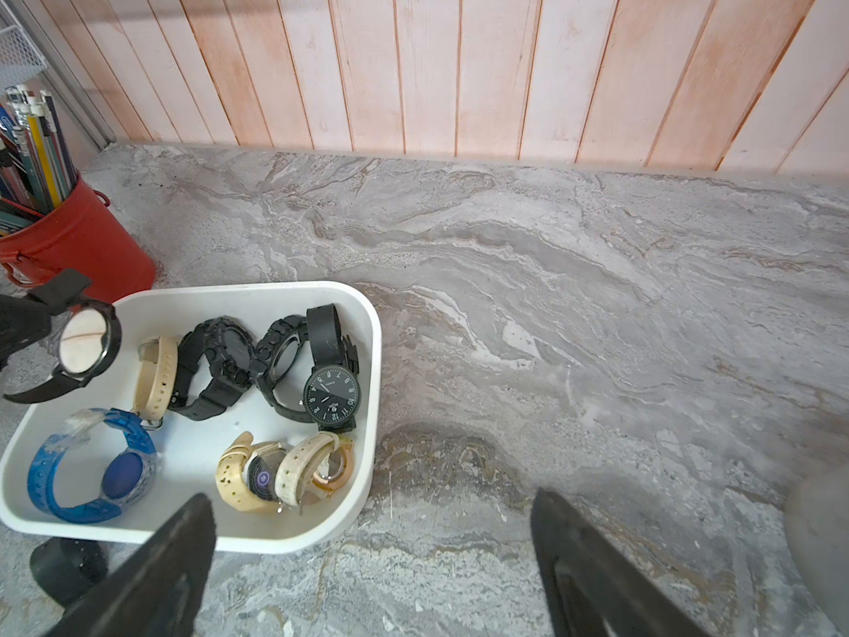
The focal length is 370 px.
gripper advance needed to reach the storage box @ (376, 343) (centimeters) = 15
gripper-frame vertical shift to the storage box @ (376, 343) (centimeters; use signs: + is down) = 5
